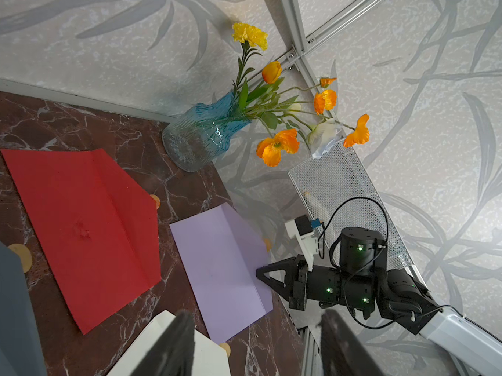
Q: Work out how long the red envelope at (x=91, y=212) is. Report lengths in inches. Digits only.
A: 8.6
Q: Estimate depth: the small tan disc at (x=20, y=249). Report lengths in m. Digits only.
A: 0.210
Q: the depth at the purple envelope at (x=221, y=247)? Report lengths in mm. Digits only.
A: 596
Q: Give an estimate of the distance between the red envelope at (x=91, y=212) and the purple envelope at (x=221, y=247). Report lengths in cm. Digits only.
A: 30.7
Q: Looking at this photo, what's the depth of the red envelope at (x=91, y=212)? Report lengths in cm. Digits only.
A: 34.8
